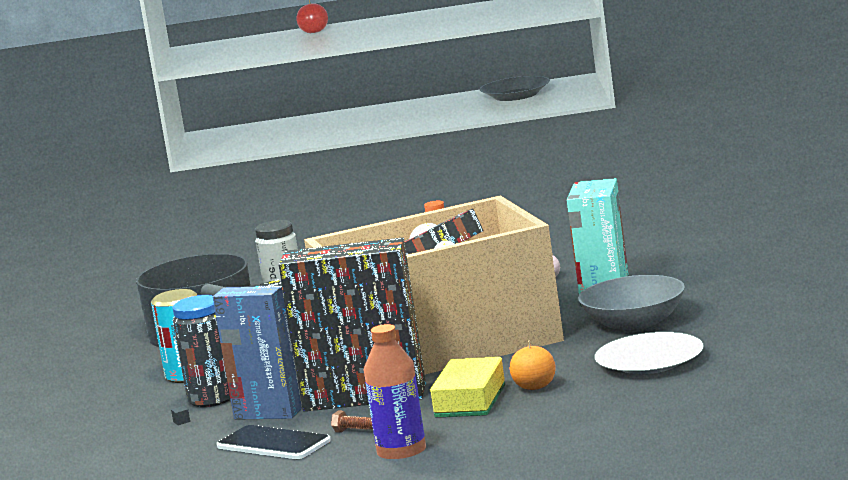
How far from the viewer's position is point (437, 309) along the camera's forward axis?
10.423 ft

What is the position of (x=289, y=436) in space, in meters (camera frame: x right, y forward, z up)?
(-0.175, 3.010, -0.255)

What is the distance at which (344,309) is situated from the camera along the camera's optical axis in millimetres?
3070

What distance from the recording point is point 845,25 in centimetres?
497.1

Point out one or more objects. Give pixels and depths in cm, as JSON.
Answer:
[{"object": "block", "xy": [180, 415], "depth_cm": 313.5}, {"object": "jar", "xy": [200, 351], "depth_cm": 316.2}]

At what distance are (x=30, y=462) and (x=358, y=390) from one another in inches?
17.57

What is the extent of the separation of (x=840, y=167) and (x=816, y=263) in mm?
521

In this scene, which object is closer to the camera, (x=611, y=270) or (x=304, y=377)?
(x=304, y=377)

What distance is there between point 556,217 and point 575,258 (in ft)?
1.631

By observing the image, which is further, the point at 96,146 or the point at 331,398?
the point at 96,146

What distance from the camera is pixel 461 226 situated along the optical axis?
328.0 cm

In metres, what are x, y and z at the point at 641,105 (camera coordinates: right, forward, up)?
(0.426, 4.533, 0.263)

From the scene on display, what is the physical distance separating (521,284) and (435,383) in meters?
0.249

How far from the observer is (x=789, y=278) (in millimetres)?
3369

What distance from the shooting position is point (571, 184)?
404.2 centimetres

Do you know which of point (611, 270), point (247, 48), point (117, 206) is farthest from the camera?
point (247, 48)

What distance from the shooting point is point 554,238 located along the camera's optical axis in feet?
12.263

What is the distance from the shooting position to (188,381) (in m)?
3.185
